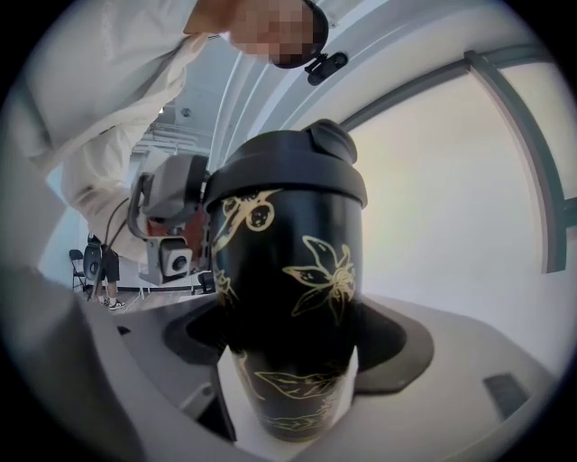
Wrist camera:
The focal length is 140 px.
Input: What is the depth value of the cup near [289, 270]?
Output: I'd say 6 centimeters.
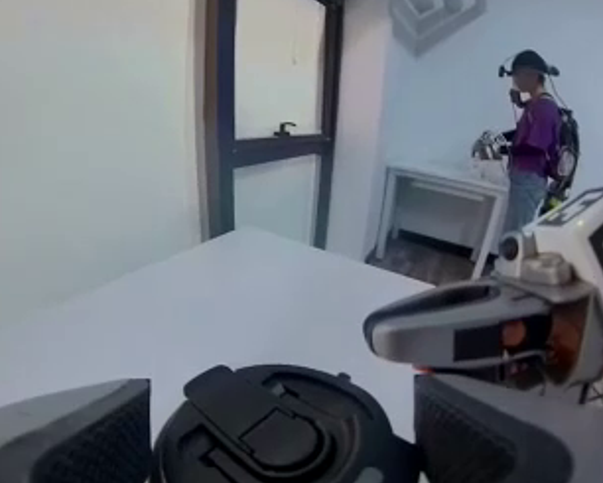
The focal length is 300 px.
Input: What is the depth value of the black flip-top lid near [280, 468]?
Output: I'd say 7 centimeters.
